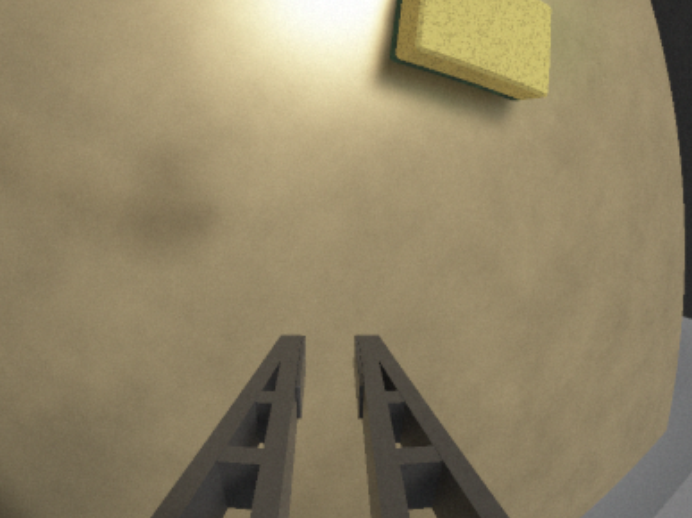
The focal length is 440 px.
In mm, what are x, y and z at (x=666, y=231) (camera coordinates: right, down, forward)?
(319, -21, 355)

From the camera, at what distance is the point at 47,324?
17.5 centimetres

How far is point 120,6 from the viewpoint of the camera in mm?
158

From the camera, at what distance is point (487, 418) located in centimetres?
29.7

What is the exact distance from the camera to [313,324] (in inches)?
8.97

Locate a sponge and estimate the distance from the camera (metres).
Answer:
(471, 27), 0.195 metres

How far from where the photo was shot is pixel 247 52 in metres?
0.186

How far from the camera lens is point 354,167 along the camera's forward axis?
21.8 cm

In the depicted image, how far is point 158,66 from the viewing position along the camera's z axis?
0.564 feet

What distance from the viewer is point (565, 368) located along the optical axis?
0.323 metres

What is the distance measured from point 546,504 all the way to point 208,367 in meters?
0.376

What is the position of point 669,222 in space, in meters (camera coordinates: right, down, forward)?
(0.325, -0.029, 0.355)
